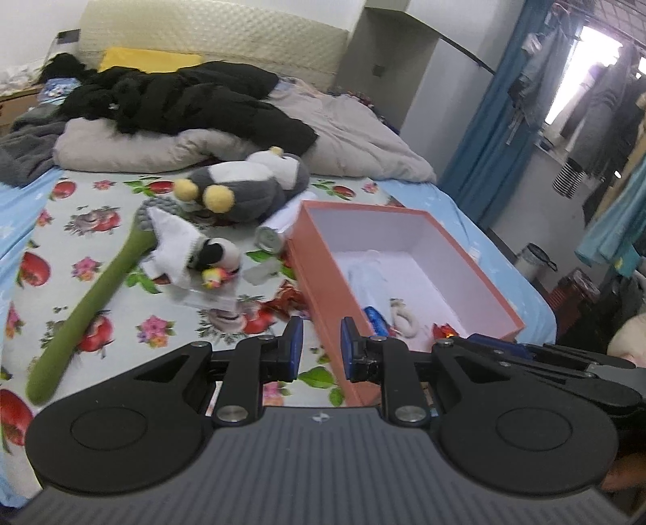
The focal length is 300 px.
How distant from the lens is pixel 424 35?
5.398 feet

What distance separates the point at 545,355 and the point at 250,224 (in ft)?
1.868

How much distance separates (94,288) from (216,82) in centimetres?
73.9

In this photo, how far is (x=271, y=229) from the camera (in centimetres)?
54.6

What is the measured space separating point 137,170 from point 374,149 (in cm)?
78.3

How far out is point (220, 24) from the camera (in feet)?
4.616

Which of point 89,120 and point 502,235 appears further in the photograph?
point 502,235

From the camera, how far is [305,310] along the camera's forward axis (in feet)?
1.614

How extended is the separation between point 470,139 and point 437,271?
2232 mm

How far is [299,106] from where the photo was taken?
1121mm

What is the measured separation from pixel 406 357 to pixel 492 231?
8.993ft

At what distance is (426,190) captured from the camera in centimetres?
109.8

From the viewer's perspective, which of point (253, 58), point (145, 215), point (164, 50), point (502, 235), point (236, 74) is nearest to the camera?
point (145, 215)

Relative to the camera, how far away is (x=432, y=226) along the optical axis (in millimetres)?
641

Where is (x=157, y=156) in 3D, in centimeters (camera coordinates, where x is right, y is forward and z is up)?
(-40.7, 64.1, 23.9)

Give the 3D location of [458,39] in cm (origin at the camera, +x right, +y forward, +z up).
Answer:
(96.3, 157.2, 150.8)

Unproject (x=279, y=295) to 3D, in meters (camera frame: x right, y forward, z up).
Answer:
(-0.067, 0.468, -0.066)

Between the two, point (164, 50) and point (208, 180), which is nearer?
point (208, 180)

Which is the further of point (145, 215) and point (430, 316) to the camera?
point (430, 316)

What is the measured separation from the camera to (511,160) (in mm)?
2004

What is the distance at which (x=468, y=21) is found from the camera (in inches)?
57.93

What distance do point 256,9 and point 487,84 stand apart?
190.2 centimetres

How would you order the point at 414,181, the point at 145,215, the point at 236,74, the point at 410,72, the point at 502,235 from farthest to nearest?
the point at 502,235, the point at 410,72, the point at 414,181, the point at 236,74, the point at 145,215
